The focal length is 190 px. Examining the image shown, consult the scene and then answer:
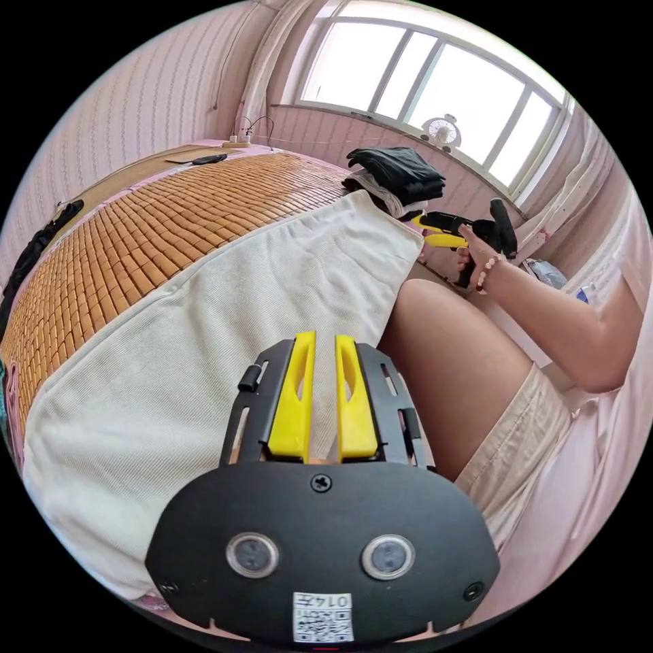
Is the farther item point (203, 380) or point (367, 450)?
point (203, 380)

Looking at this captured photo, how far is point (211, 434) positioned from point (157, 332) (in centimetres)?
11.9

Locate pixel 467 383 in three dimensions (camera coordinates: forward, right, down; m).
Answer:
(0.170, 0.150, 0.054)

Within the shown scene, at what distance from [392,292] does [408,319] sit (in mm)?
51

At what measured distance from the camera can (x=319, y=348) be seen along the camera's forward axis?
19.6 cm

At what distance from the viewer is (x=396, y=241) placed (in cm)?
36.5

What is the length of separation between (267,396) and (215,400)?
104mm

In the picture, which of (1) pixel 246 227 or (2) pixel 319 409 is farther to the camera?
(1) pixel 246 227

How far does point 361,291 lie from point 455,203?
4.215 feet

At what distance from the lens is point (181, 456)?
104 millimetres

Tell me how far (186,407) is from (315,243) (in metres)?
0.274

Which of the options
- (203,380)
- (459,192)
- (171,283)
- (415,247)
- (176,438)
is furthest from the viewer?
(459,192)

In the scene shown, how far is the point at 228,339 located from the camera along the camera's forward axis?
0.571 ft

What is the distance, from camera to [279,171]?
50.8 cm

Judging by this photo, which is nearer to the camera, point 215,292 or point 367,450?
point 367,450

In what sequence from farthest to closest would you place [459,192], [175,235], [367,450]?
[459,192] > [175,235] > [367,450]

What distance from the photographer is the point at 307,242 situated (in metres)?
0.278

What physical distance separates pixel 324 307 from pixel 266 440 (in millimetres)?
178

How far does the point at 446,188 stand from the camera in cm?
87.5

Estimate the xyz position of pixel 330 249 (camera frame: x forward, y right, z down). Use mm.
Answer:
(284, 4, -132)

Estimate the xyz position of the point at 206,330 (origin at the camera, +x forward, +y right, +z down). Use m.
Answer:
(0.171, -0.123, -0.003)

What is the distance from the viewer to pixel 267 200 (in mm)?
365

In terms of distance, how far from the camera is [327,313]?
222 mm
